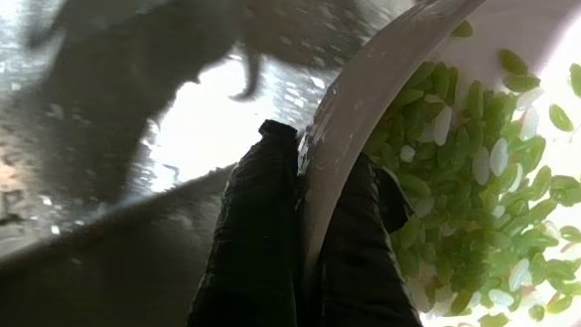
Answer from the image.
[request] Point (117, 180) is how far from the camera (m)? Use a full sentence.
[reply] The distance between the lens and point (117, 180) is 0.41 m.
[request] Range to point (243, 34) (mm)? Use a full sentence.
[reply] Along the camera's viewing axis, point (243, 34) is 397 mm out.
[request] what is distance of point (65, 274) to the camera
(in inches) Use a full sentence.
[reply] The distance between the lens and point (65, 274) is 16 in.
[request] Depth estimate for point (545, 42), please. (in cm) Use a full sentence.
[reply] Point (545, 42) is at a depth of 16 cm.
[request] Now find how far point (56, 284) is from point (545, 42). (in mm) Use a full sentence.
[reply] The distance separating point (545, 42) and point (56, 284) is roughly 330 mm.
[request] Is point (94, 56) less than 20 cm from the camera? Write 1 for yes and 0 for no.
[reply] 0
